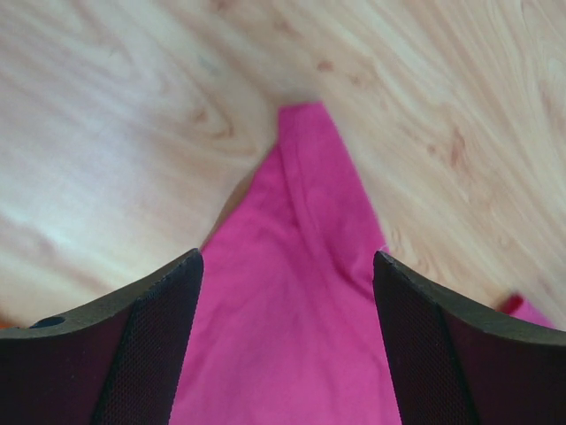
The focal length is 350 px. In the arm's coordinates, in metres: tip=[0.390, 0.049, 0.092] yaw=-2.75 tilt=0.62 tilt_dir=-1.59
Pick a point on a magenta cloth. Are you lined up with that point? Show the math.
Magenta cloth: at (286, 350)
Going straight down, the gripper lands at: (255, 213)
Offset right in the image ≈ 0.021 m
Offset up in the image ≈ -0.112 m
Image right, in the arm's axes = (cos(yaw), sin(yaw)) = (cos(-2.75), sin(-2.75)) = (-0.924, -0.382)
Image up, in the arm's axes = (-sin(yaw), cos(yaw)) = (0.382, -0.924)
Move = offset right × image right + offset up × image up = 0.021 × (-0.924, -0.382) + (-0.112) × (0.382, -0.924) = (-0.062, 0.095) m
Target = tip + move = (0.390, 0.049) + (-0.062, 0.095) = (0.328, 0.144) m
Distance to move = √((-0.062)² + 0.095²) = 0.113 m
Lined up (within 0.02 m)? 0.113 ≥ 0.02, so no
